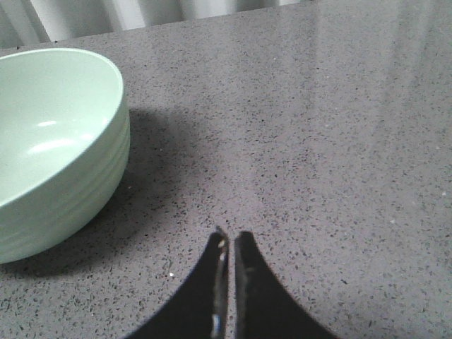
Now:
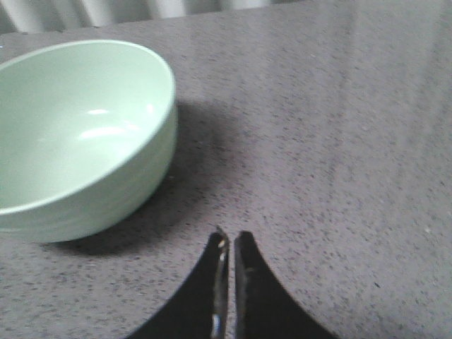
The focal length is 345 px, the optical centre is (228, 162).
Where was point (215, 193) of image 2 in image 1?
[175, 201]
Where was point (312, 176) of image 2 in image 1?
[275, 175]
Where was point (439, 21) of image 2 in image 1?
[396, 20]
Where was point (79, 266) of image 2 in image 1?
[25, 290]
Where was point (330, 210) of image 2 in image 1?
[295, 208]
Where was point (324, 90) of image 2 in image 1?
[286, 91]
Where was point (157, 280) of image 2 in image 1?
[112, 297]
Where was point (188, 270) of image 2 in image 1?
[145, 284]
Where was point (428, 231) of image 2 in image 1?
[393, 222]
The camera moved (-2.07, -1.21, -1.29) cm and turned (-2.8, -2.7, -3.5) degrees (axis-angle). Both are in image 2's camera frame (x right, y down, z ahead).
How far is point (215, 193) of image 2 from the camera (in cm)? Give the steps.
Match in image 1: (175, 201)
Lens distortion: small
With the camera's turn undone = (175, 201) rotated by (2.8, 2.7, 3.5) degrees = (190, 181)
Parallax in x = 190 - 215 = -25 px
Pixels from centre = 190 - 228 = -38 px
Depth = (focal length * move right - pixels from centre * move ahead) / parallax = (345 * (-2.07) - (-38) * (-1.29)) / (-25) = (-714.15 - 49.02) / (-25) = -763.17 / (-25) = 30.5 cm
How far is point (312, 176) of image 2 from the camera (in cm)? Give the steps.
Match in image 1: (275, 175)
Lens distortion: small
With the camera's turn undone = (275, 175) rotated by (2.8, 2.7, 3.5) degrees = (291, 162)
Parallax in x = 291 - 312 = -21 px
Pixels from centre = 291 - 228 = 63 px
Depth = (focal length * move right - pixels from centre * move ahead) / parallax = (345 * (-2.07) - 63 * (-1.29)) / (-21) = (-714.15 - (-81.27)) / (-21) = -632.88 / (-21) = 30.1 cm
